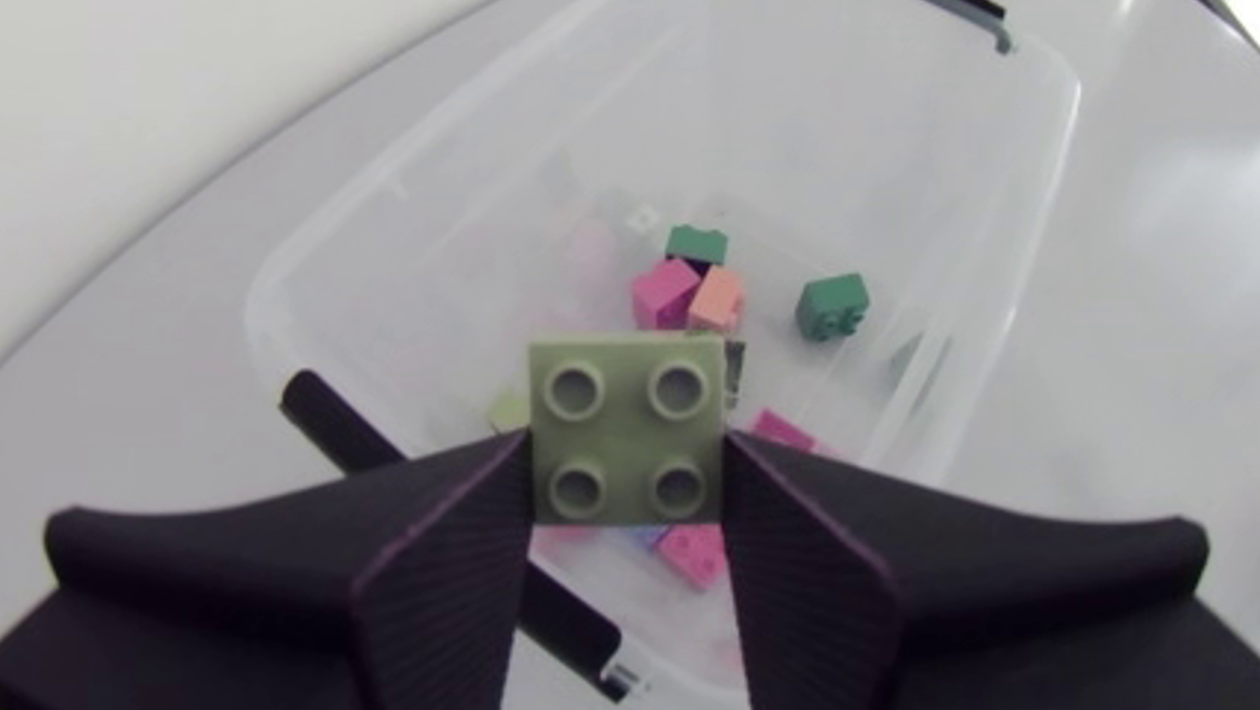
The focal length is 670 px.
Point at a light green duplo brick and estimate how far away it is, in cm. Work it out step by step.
Position in the image: (628, 428)
Edge pixels: (531, 428), (722, 428)
Size in pixels = 722 - 531 = 191 px
True size ≈ 3.1 cm
Depth = focal length * true size / size in pixels = 670 * 3.1 / 191 = 10.9 cm
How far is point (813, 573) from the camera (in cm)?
6.1
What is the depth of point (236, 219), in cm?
42.0
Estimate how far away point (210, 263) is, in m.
0.400
